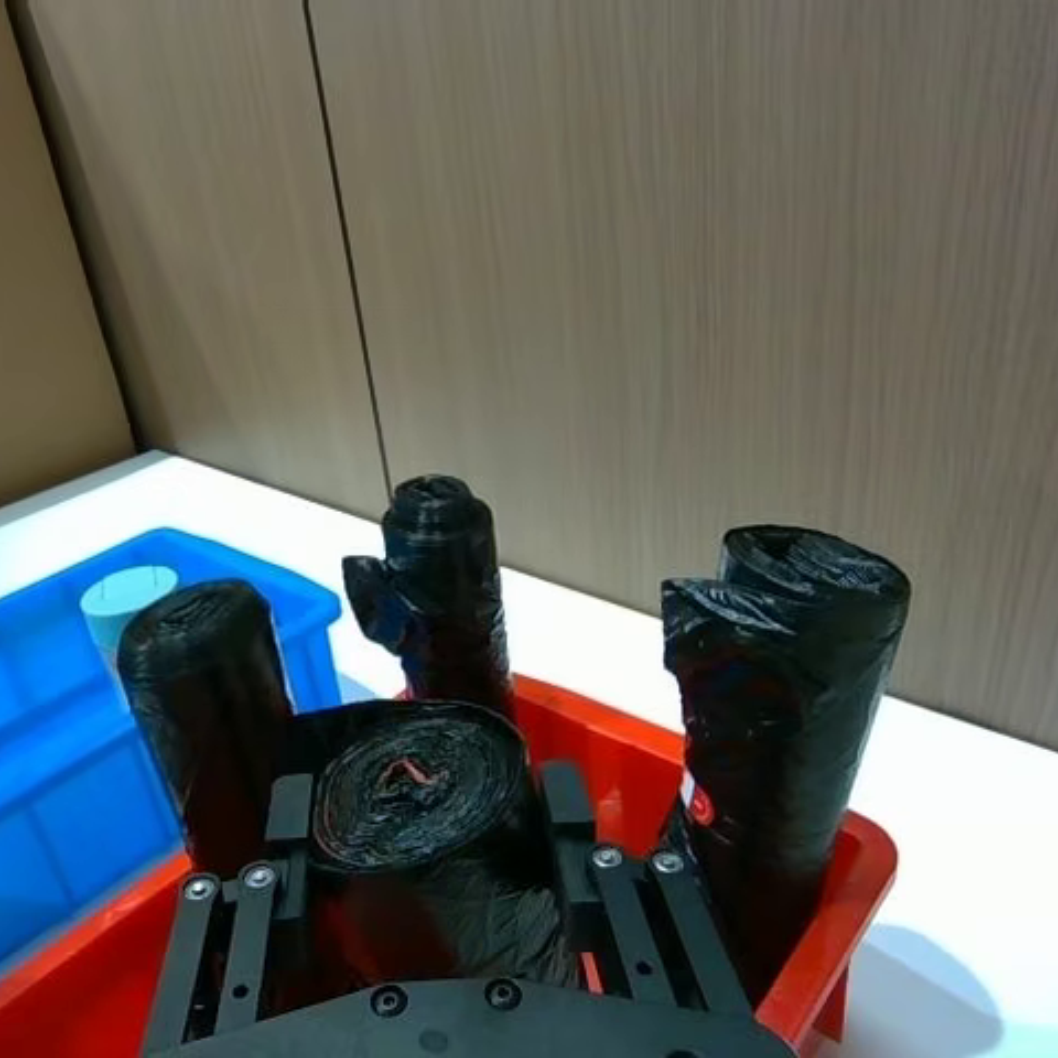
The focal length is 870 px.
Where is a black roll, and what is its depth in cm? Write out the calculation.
Pixel: (199, 655)
Edge pixels: (148, 744), (290, 714)
Size in pixels = sqrt((290 - 148)**2 + (744 - 714)**2) = 145 px
True size ~ 3.9 cm
Distance = focal length * true size / size in pixels = 870 * 3.9 / 145 = 23.4 cm
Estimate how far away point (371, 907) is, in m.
0.14
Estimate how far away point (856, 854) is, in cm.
24.8
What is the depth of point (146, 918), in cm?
27.0
